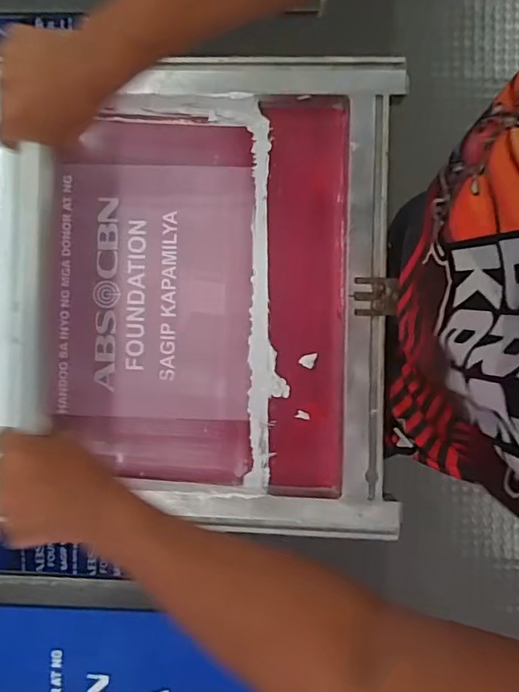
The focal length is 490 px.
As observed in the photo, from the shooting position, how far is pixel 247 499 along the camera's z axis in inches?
19.88

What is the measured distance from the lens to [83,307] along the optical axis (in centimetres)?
50.4

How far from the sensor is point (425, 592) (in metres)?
0.93

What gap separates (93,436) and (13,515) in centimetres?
15.8

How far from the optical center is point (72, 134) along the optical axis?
37.7cm

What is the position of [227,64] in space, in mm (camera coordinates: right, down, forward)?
(-35, -288, 485)

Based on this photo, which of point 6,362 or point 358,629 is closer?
point 358,629

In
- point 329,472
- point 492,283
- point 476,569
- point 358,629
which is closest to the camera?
point 358,629

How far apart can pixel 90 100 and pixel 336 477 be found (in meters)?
0.43

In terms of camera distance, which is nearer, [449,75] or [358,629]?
[358,629]

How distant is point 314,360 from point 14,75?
376 mm

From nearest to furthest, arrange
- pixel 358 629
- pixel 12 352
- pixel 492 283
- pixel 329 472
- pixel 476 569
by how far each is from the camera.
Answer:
pixel 358 629 < pixel 492 283 < pixel 12 352 < pixel 329 472 < pixel 476 569

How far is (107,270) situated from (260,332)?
177 mm

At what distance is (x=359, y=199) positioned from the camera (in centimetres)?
51.0

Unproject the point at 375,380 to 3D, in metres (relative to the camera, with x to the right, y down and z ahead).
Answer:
(0.111, 0.033, 0.523)

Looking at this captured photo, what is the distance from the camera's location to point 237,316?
20.57 inches

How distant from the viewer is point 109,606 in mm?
518

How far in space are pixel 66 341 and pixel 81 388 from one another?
0.05 meters

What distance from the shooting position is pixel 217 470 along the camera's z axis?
52.8 cm

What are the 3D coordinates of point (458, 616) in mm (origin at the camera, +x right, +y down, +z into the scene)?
(314, 441, 894)

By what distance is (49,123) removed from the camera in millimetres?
361

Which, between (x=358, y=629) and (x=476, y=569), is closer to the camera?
(x=358, y=629)

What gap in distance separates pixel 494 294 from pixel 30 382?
16.73 inches
